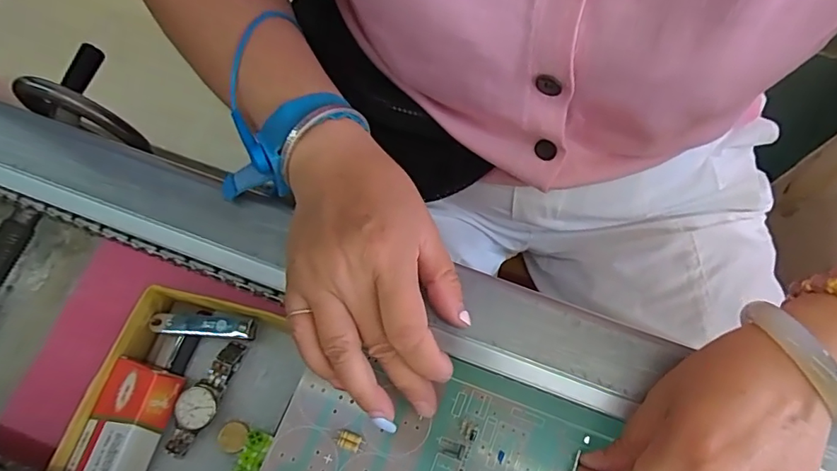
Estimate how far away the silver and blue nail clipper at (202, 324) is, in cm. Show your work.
Edges: (149, 320), (255, 328)
True span ≈ 7.4 cm
Apparent span = sqrt((255 - 149)^2 + (328 - 320)^2) = 106 px
Focal length ≈ 500 px
Depth = focal length * true span / apparent span = 500 * 7.4 / 106 = 34.9 cm
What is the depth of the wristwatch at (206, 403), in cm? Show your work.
Edges: (232, 340), (176, 457)
True span ≈ 8.6 cm
Apparent span = sqrt((232 - 176)^2 + (457 - 340)^2) = 130 px
Depth = focal length * true span / apparent span = 500 * 8.6 / 130 = 33.1 cm
